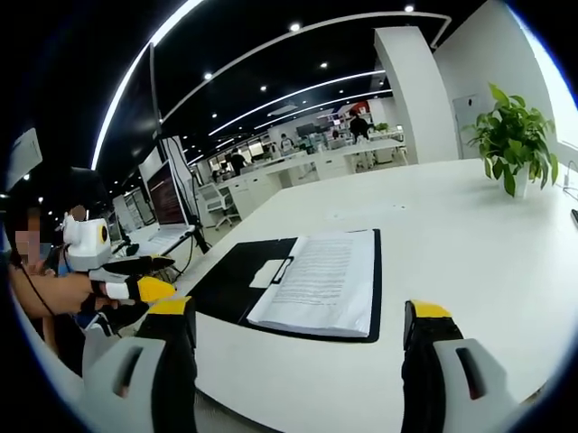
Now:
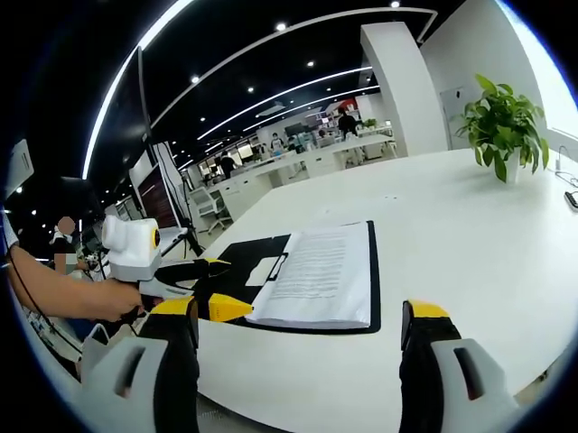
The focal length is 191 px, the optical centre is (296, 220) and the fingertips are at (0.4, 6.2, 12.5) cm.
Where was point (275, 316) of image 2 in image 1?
[277, 319]
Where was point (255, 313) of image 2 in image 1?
[257, 315]
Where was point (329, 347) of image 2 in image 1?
[329, 353]
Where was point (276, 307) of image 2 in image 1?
[279, 310]
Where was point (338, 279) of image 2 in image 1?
[341, 287]
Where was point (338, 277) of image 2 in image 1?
[341, 285]
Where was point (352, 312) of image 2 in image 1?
[352, 322]
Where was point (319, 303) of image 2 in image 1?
[321, 310]
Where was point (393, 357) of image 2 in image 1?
[392, 364]
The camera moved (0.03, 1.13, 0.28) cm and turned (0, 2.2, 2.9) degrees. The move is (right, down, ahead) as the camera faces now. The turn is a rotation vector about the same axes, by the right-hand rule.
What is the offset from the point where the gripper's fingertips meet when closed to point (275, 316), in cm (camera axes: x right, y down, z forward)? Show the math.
In image 1: (277, 319)
Lens distortion: small
Corrected for the turn = (277, 319) rotated by (0, -2.2, -2.9) degrees = (275, 320)
Disparity in y = 320 - 316 = 4 px, too small to triangulate
Depth ≈ 28.9 cm
Right of the camera ≈ -3.6 cm
Down from the camera ≈ 16.0 cm
Offset = (right, down, depth) - fingertips = (-3.6, 16.0, 28.9) - (0.4, 6.2, 12.5) = (-4.0, 9.8, 16.4) cm
Between the fingers? no
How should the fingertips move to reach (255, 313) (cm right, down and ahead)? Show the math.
In image 1: (257, 315)
Lens distortion: small
Corrected for the turn = (257, 315) rotated by (0, -2.2, -2.9) degrees = (254, 318)
Disparity in y = 318 - 313 = 5 px, too small to triangulate
Depth ≈ 30.9 cm
Right of the camera ≈ -7.4 cm
Down from the camera ≈ 16.7 cm
Offset = (right, down, depth) - fingertips = (-7.4, 16.7, 30.9) - (0.4, 6.2, 12.5) = (-7.8, 10.5, 18.4) cm
Between the fingers? no
